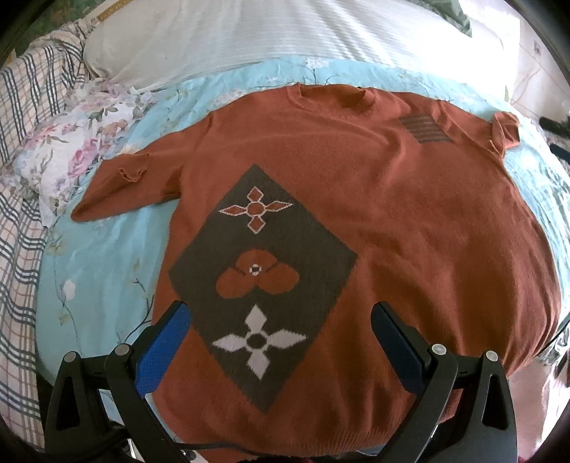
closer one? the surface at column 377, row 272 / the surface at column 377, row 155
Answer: surface at column 377, row 272
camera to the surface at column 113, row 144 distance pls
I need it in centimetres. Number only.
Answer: 37.6
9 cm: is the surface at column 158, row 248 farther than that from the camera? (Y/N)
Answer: Y
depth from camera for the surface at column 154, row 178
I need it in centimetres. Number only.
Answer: 27.1
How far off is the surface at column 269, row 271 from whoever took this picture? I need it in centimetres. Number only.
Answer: 18.7
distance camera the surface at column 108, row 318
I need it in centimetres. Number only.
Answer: 17.8
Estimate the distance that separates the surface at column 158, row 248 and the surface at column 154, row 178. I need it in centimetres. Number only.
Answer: 11.7
